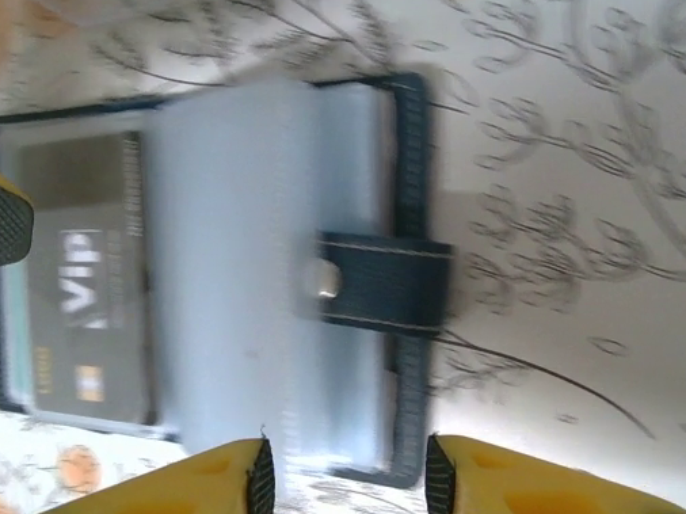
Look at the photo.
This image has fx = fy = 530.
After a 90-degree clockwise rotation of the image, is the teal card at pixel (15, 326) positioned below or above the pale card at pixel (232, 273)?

Above

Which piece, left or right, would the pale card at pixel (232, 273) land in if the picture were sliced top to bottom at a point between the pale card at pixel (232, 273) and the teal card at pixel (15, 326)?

Right

